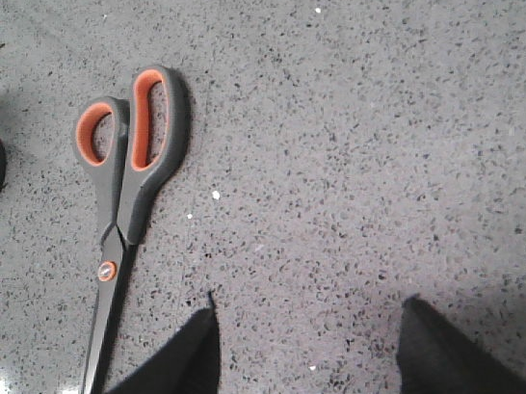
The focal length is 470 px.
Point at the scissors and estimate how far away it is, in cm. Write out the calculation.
Position in the image: (127, 179)
Opposite edges: (107, 370), (137, 74)
Size in the image = √((137 − 107)² + (370 − 74)²) = 298 px
Physical size ≈ 16.4 cm
Distance = focal length × physical size ÷ size in the image = 470 × 16.4 ÷ 298 = 25.9 cm
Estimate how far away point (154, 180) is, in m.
0.251
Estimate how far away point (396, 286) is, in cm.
19.3
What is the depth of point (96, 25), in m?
0.327
